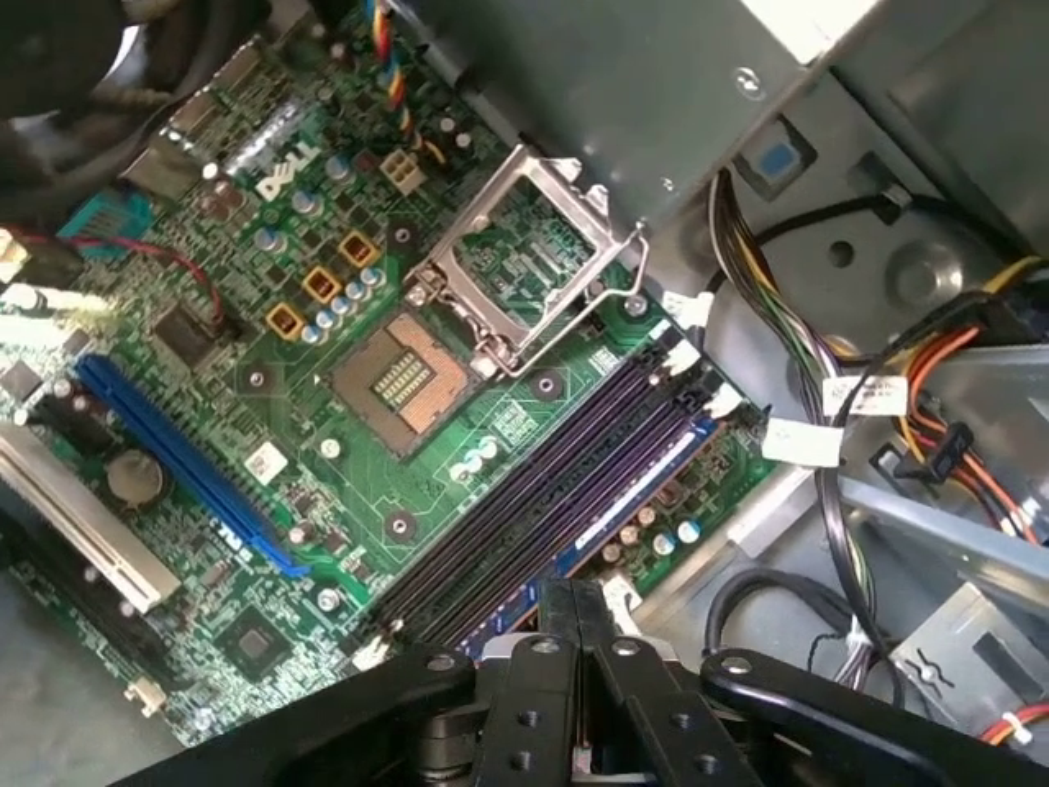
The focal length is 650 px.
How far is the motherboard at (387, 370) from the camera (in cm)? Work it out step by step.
Physical span ≈ 24.9 cm
Edges: (85, 644), (586, 191)
Apparent span = √((586 − 85)² + (644 − 191)²) = 675 px
Depth = focal length × physical span ÷ apparent span = 650 × 24.9 ÷ 675 = 24.0 cm
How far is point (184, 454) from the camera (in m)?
0.23
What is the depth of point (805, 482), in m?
0.24
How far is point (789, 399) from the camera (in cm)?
24.6
